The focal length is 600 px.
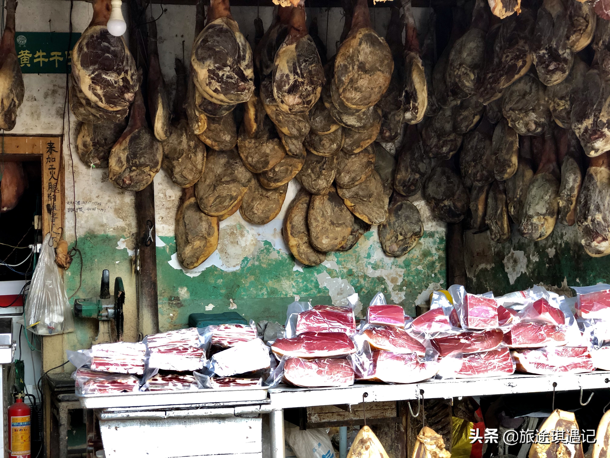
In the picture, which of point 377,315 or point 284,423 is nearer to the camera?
point 377,315

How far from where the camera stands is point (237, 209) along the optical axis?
4.85 meters

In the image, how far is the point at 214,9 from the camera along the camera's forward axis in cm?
371

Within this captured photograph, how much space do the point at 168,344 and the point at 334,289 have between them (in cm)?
259

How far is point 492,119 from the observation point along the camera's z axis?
446 centimetres

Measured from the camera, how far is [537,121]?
12.6ft

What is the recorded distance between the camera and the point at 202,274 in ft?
15.9

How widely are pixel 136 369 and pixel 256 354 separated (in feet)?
1.72

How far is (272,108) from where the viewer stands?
13.7ft

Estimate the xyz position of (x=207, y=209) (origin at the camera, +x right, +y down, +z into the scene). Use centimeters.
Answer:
(-75, -15, 462)

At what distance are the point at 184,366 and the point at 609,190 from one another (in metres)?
2.54

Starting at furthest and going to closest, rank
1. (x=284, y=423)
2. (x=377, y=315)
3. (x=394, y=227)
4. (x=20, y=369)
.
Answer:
(x=394, y=227)
(x=20, y=369)
(x=284, y=423)
(x=377, y=315)

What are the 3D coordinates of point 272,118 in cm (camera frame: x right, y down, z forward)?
(-23, -78, 426)

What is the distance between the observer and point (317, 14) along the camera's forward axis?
496cm

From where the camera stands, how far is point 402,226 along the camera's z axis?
5.13 m

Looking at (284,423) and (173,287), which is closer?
(284,423)

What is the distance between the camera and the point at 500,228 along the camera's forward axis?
4.59 metres

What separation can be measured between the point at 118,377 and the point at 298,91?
204 cm

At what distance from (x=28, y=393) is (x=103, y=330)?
2.52 ft

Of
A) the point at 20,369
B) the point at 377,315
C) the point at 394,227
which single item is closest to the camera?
the point at 377,315

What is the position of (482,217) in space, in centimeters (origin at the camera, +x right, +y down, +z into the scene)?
(144, -10, 486)

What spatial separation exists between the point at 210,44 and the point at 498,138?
219cm
